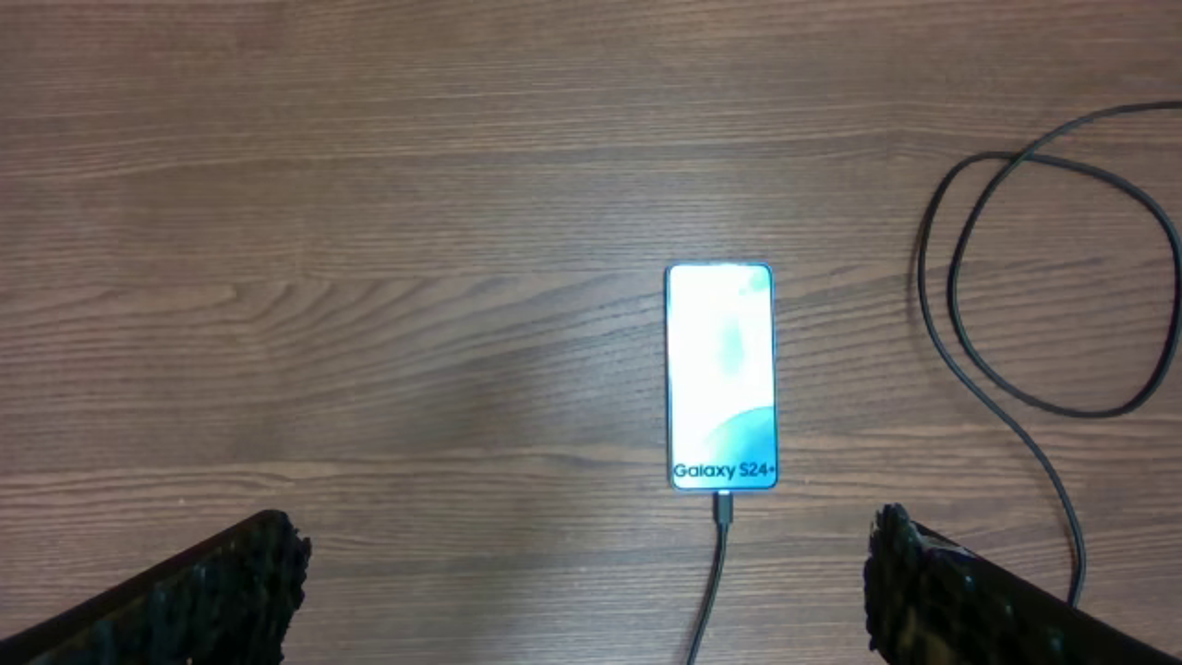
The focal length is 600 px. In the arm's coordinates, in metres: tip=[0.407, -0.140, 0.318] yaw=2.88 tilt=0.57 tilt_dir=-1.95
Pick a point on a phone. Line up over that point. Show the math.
Phone: at (721, 294)
Going straight down, the gripper lands at: (555, 435)
Gap right in the image ≈ 0.113 m
Gap up in the image ≈ 0.099 m
Image right, in the arm's axes = (cos(yaw), sin(yaw)) = (cos(2.88), sin(2.88)) = (-0.966, 0.259)
Image up, in the arm's axes = (-sin(yaw), cos(yaw)) = (-0.259, -0.966)
Move = gap right * image right + gap up * image up = 0.113 * (-0.966, 0.259) + 0.099 * (-0.259, -0.966) = (-0.135, -0.066) m
Target = tip + move = (0.407, -0.140) + (-0.135, -0.066) = (0.272, -0.206) m
Distance to move = sqrt((-0.135)^2 + (-0.066)^2) = 0.150 m
Lined up to begin with (within 0.02 m)? 0.150 >= 0.02, so no
